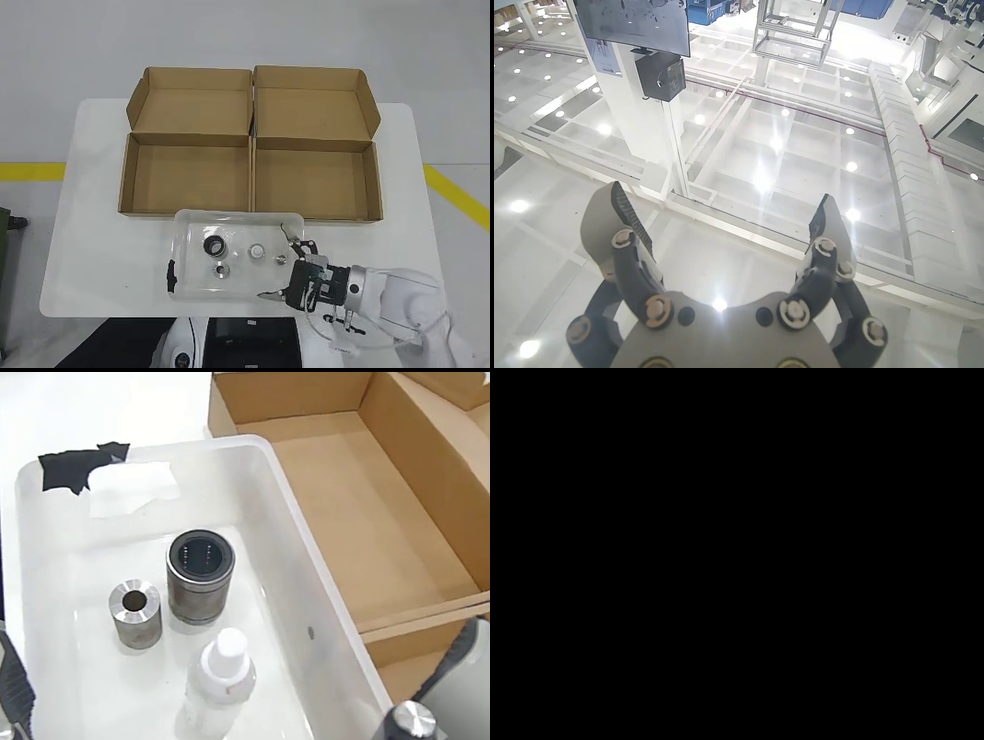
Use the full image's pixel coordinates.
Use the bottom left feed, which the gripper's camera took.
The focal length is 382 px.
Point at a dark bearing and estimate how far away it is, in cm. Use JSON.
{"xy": [198, 578], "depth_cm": 27.1}
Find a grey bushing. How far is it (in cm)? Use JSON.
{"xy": [134, 611], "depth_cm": 29.3}
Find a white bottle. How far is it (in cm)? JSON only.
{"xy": [219, 687], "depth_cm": 19.5}
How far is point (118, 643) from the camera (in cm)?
31.6
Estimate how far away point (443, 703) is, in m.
0.088
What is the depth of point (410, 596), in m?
0.362
